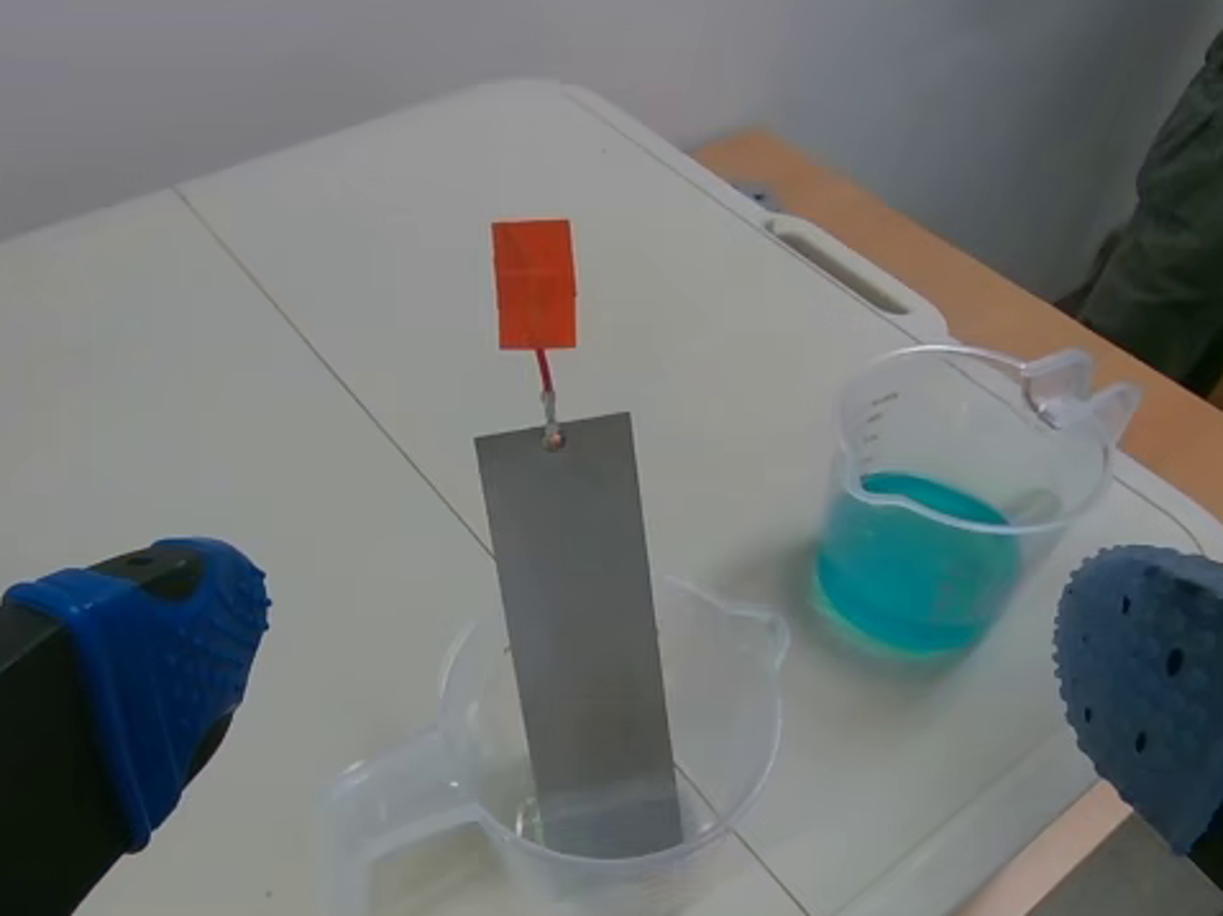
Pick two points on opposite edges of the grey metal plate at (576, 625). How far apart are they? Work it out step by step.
Real span ≈ 4.4 cm
Opposite edges: (509, 651), (656, 630)
Span in the image = √((656 − 509)² + (651 − 630)²) = 148 px
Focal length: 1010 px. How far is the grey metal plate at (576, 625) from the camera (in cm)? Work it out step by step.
Depth = focal length × real span ÷ span in the image = 1010 × 4.4 ÷ 148 = 30.0 cm
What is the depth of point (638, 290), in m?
0.540
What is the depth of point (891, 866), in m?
0.338
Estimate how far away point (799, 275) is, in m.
0.557
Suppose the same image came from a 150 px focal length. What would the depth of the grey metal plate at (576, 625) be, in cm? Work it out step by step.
Depth = focal length × real span ÷ span in the image = 150 × 4.4 ÷ 148 = 4.5 cm
